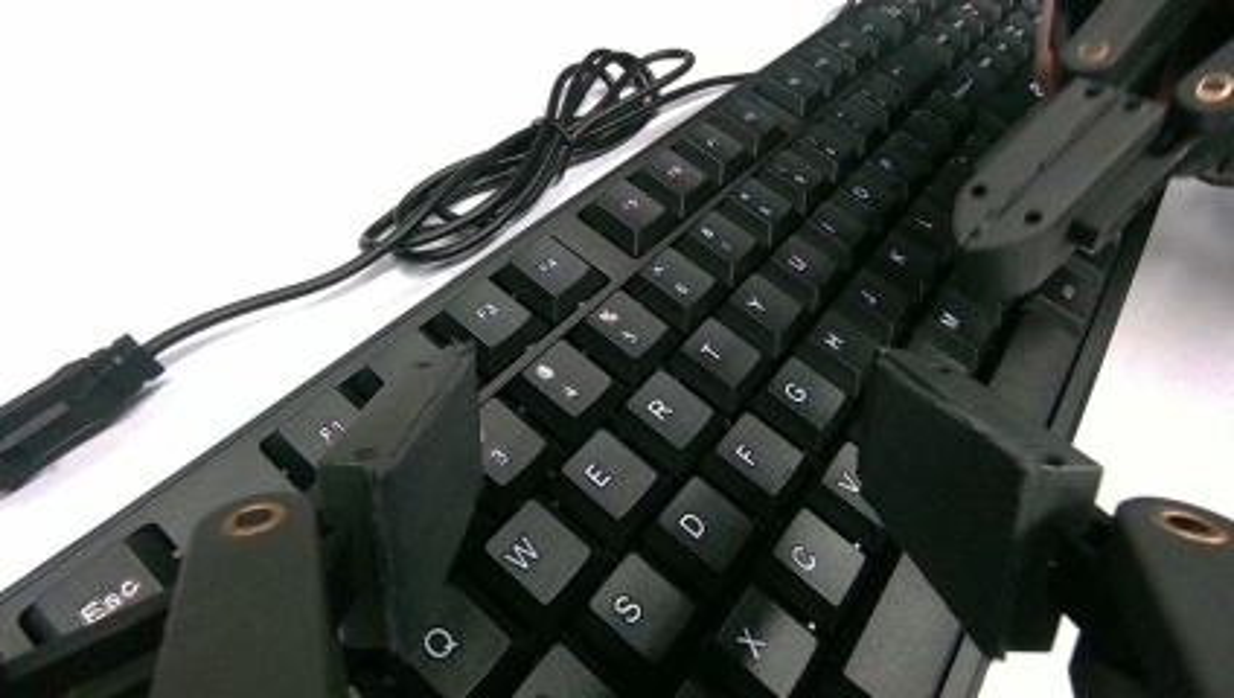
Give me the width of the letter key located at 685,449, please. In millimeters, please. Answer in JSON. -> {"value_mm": 18}
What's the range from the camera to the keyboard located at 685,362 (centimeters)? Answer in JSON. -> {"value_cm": 13.4}
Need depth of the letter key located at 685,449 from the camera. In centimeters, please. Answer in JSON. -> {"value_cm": 12.2}
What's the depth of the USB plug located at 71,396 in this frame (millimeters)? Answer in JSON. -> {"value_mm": 119}
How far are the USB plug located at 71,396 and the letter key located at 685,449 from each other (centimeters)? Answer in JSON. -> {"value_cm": 11.8}
